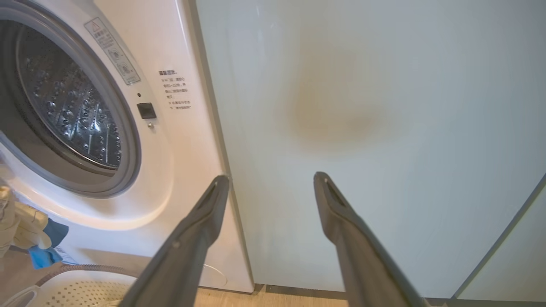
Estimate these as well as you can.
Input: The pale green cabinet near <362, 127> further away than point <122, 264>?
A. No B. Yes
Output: A
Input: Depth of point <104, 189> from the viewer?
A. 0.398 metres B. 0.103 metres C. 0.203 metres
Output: A
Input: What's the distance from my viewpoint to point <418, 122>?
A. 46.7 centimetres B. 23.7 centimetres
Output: B
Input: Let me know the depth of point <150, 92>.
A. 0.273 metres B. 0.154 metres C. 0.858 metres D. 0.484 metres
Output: A
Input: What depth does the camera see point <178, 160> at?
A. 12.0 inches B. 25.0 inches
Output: A
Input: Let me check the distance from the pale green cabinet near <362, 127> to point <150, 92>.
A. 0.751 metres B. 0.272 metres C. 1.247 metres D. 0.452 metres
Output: B
